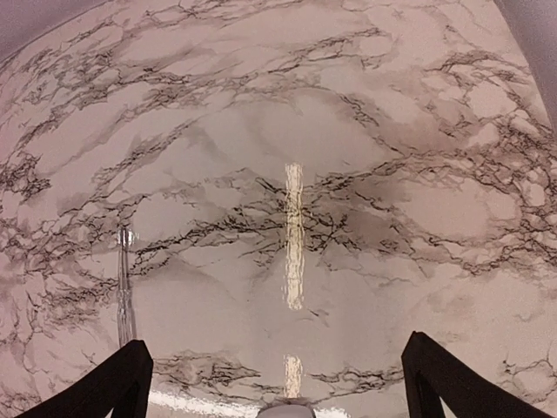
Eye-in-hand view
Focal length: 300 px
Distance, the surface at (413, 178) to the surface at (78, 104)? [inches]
15.1 inches

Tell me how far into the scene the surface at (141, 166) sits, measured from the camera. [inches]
10.5 inches

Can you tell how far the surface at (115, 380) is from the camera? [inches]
2.7 inches

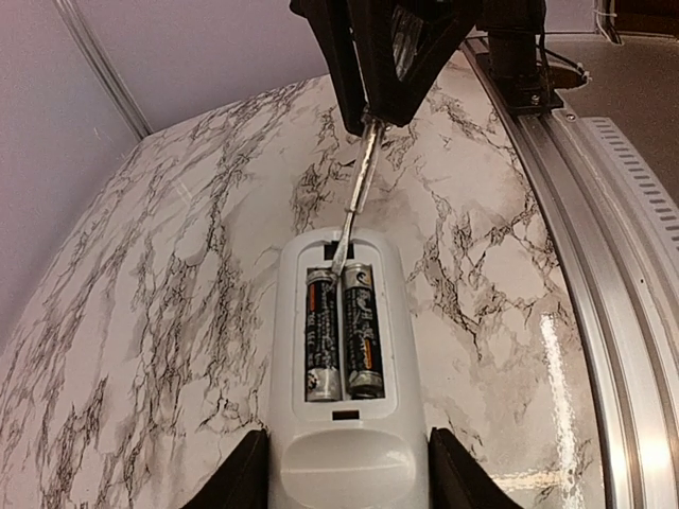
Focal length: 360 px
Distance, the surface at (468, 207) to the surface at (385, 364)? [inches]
8.5 inches

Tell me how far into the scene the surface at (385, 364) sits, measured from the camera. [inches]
3.7 inches

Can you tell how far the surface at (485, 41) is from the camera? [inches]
20.3 inches

